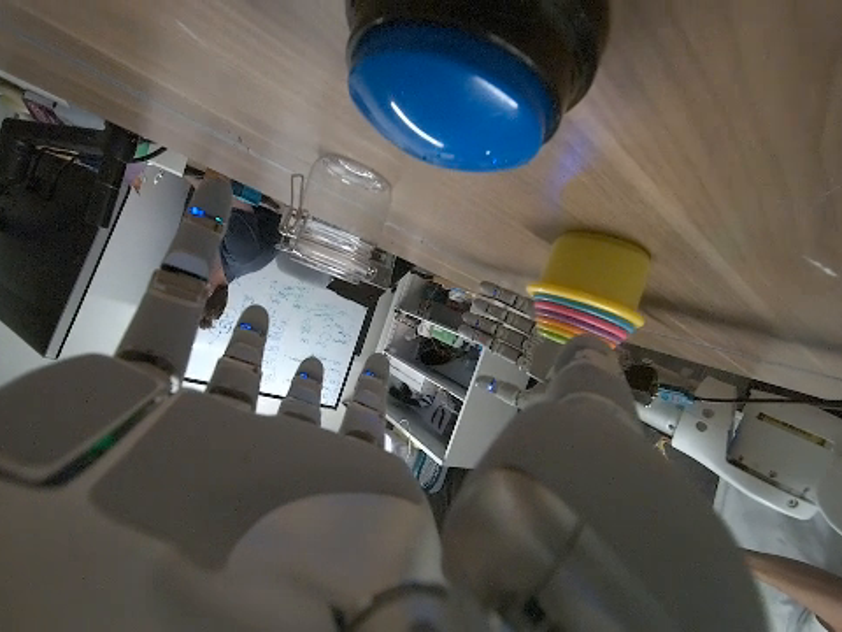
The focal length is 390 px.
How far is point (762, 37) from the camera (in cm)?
10.4
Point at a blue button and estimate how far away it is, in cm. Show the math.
Pixel: (449, 93)
Endpoints: (350, 69), (549, 126)
Size in the image = √((549 - 350)² + (126 - 69)²) = 207 px
True size ≈ 6.6 cm
Depth = focal length × true size / size in the image = 390 × 6.6 / 207 = 12.4 cm
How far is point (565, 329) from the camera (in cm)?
28.9
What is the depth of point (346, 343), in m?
2.553
